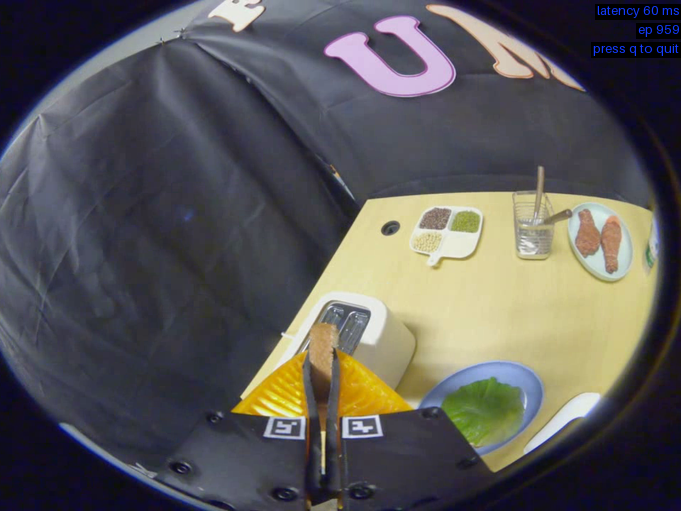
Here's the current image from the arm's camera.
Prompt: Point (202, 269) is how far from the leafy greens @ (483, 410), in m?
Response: approx. 0.707 meters

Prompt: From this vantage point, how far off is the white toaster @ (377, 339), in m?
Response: approx. 0.250 meters

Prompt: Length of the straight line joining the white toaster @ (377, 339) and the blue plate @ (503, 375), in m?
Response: approx. 0.217 meters

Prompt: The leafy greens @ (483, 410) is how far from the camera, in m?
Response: approx. 0.200 meters

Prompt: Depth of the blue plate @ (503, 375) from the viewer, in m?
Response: approx. 0.231 meters

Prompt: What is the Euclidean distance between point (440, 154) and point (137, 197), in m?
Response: approx. 0.821 meters

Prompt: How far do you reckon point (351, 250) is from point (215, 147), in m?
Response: approx. 0.540 meters

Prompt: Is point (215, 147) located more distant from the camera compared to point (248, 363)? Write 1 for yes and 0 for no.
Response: 0

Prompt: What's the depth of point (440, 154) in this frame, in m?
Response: approx. 0.548 meters

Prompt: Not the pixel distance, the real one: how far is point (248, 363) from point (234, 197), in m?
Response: approx. 0.591 meters

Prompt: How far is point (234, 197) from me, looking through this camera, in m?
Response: approx. 0.603 meters

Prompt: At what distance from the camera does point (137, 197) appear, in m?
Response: approx. 0.412 meters

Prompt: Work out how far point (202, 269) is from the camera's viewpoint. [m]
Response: approx. 0.555 meters

